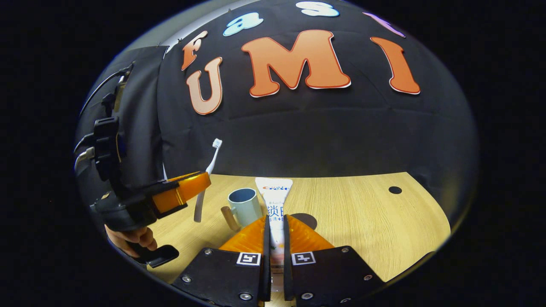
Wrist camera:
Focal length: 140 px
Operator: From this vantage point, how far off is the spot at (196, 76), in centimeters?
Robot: 52.7 centimeters
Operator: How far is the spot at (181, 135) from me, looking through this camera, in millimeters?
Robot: 699 millimeters
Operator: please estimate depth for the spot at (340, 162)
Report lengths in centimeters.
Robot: 47.5 centimeters
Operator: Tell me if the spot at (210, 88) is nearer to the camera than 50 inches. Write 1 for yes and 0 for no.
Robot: 1
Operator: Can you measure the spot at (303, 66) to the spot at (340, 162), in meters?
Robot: 0.416 meters
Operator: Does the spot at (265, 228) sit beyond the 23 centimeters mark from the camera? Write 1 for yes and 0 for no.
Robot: 0
